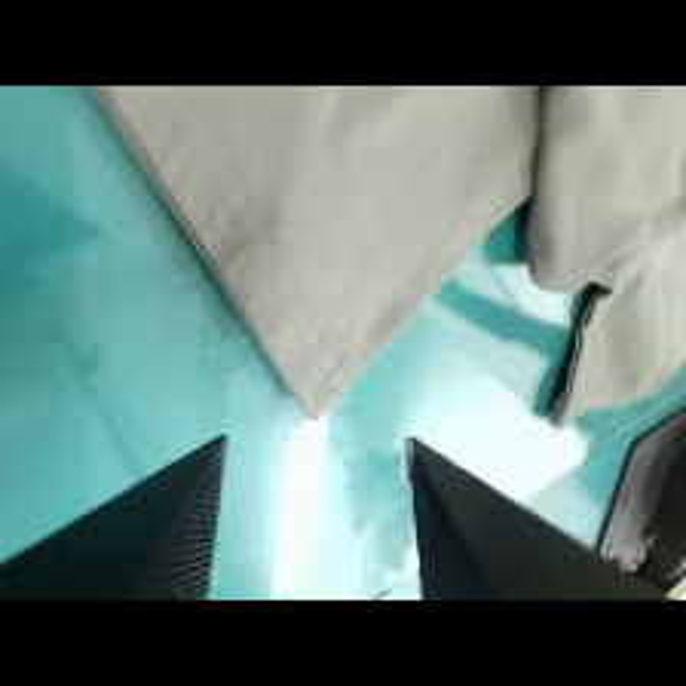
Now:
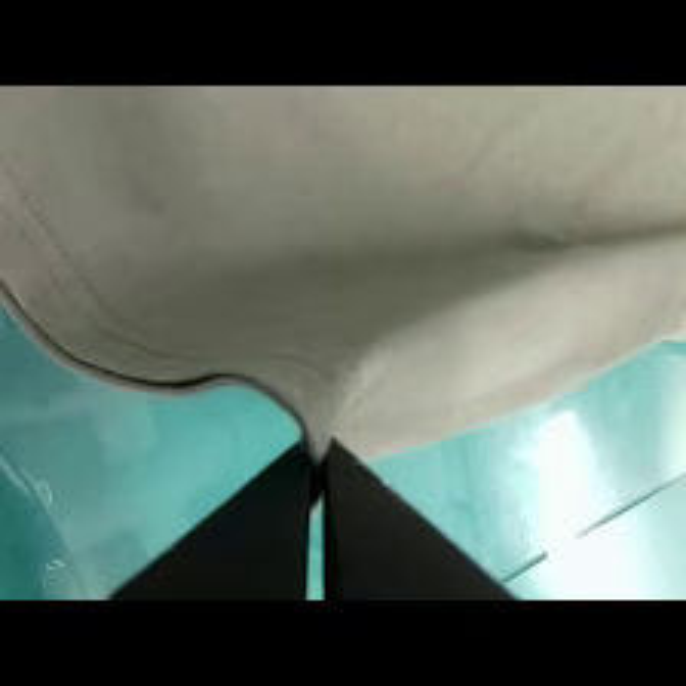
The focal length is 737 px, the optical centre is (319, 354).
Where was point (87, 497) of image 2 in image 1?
out of view
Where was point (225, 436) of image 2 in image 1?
[121, 415]
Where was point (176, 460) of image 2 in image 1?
[56, 440]
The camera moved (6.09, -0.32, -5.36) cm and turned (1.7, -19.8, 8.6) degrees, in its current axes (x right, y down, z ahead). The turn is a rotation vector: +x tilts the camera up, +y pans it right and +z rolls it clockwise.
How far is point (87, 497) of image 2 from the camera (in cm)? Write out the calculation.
Same point in image 1: out of view, so can't triangulate
Estimated depth: about 27.5 cm
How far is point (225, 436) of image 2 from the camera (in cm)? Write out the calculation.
Same point in image 1: (121, 415)
Lens distortion: small
With the camera's turn undone = (121, 415) rotated by (-1.7, 19.8, -8.6) degrees = (392, 444)
Parallax in x = 392 - 225 = 167 px
Pixels from centre = 392 - 319 = 73 px
Depth = (focal length * move right - pixels from centre * move ahead) / parallax = (737 * 6.09 - 73 * (-5.36)) / 167 = (4488.33 - (-391.28)) / 167 = 4879.61 / 167 = 29.2 cm
